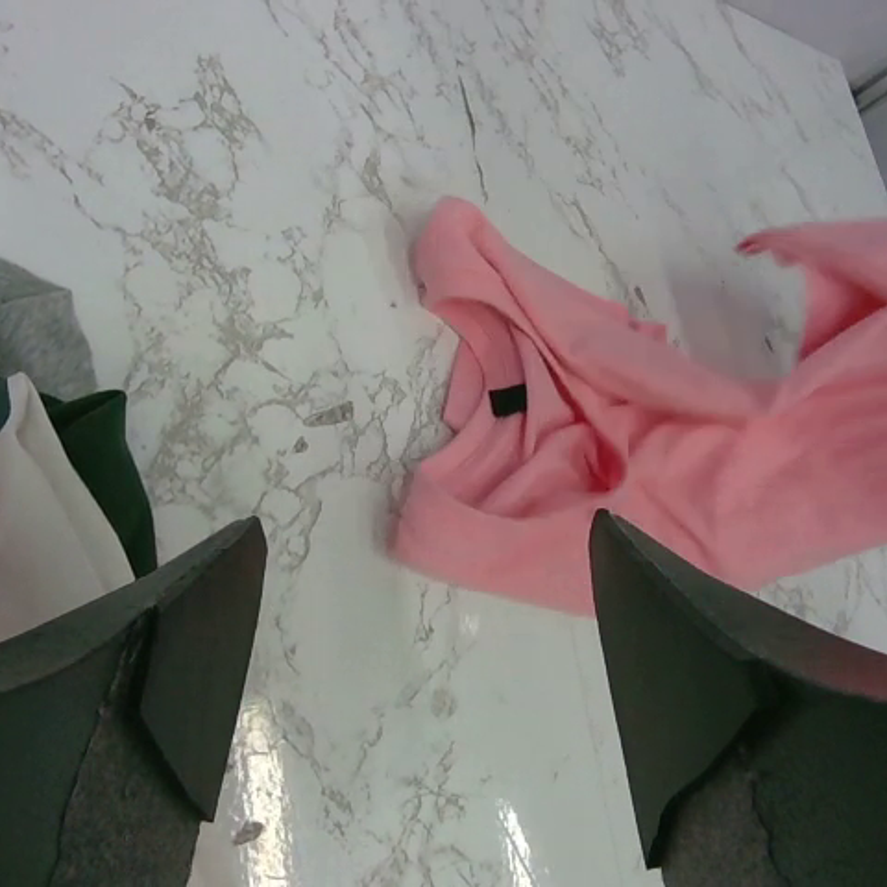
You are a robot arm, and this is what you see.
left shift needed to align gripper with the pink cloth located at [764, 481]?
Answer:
No
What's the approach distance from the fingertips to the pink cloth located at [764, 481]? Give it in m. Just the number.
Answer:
0.151
